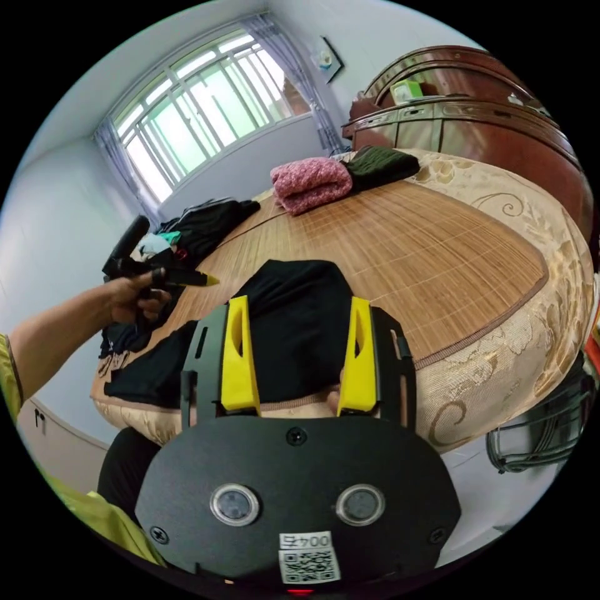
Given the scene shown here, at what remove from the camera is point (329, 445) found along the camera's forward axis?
0.042 m

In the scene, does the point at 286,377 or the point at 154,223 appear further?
the point at 154,223

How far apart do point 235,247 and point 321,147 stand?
6.959 feet

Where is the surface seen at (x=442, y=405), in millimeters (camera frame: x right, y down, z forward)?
(157, 115, 136)

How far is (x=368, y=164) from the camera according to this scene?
654mm

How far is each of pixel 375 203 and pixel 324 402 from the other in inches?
24.13

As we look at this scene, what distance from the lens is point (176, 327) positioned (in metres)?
0.502

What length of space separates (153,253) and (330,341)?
3.167 feet

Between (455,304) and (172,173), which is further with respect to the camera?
(172,173)

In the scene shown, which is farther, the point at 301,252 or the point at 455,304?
the point at 301,252

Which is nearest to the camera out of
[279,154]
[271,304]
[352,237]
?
[271,304]

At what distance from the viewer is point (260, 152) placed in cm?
173.9

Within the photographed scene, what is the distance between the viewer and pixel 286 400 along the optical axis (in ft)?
0.709

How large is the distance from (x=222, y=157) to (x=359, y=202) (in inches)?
93.91

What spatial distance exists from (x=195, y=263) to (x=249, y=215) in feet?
1.586

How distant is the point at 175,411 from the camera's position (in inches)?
10.53

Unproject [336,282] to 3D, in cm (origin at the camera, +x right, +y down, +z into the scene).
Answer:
(6.3, -3.8, 31.4)

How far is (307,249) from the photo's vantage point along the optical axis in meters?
0.467

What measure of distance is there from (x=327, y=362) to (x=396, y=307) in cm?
13.3

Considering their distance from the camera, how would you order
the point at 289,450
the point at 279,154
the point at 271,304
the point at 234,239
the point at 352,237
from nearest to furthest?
the point at 289,450, the point at 271,304, the point at 352,237, the point at 234,239, the point at 279,154

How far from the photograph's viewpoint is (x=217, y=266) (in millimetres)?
686

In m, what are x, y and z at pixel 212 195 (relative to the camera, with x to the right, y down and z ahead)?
(-1.305, -1.551, 2.034)

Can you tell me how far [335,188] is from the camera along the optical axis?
61.2cm
